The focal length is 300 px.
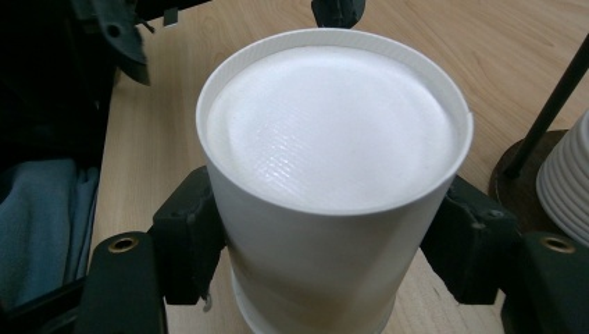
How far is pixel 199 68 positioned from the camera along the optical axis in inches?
13.03

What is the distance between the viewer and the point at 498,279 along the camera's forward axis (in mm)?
71

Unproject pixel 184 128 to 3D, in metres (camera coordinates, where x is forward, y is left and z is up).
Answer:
(0.276, 0.100, 0.036)

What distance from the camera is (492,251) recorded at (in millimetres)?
69

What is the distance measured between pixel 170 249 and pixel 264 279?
23 millimetres

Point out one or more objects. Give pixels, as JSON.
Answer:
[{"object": "cup wall", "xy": [334, 173]}]

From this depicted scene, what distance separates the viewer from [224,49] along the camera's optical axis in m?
0.35

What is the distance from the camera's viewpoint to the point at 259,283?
77 mm

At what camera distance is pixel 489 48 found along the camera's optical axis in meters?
0.27

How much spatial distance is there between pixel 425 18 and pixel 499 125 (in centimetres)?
16.0

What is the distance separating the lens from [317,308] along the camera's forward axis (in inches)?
2.94

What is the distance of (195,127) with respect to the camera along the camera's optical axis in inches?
10.85

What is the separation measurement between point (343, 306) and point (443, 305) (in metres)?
0.11

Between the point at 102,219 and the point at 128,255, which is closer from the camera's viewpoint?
the point at 128,255

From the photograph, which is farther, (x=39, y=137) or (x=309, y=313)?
(x=39, y=137)

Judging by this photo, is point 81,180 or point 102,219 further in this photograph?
point 81,180

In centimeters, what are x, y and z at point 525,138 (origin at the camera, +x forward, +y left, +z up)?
(16.0, -12.5, 1.6)

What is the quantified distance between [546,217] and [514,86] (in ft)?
0.41
